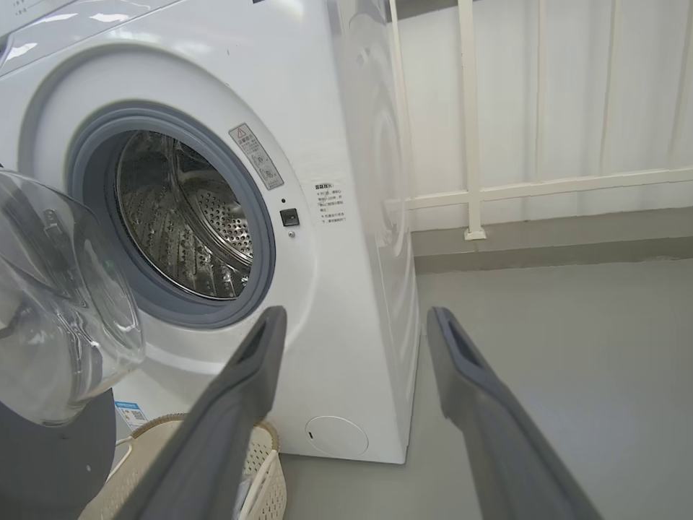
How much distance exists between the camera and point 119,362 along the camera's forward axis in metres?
0.357

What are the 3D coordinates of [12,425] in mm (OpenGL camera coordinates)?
(-257, -127, -261)

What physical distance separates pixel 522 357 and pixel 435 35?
90.1 centimetres

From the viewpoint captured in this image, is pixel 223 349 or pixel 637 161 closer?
pixel 223 349

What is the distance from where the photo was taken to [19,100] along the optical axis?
1.444 feet

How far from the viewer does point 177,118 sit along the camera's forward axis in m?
0.417

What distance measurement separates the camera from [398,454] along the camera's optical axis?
1.826 ft

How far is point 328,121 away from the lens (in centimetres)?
36.5

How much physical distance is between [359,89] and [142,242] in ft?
1.537

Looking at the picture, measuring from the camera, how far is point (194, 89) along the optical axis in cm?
39.7

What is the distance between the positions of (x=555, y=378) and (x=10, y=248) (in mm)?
849

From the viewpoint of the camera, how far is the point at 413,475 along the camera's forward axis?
0.575 m

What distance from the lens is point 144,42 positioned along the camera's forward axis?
1.230ft

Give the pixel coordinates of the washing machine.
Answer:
(346, 107)

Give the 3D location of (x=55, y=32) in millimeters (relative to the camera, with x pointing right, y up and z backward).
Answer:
(-337, 265, -392)

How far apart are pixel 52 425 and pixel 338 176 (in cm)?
35.9

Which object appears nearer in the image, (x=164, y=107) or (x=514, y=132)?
(x=164, y=107)

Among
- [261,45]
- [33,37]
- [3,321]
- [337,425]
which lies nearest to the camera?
[3,321]
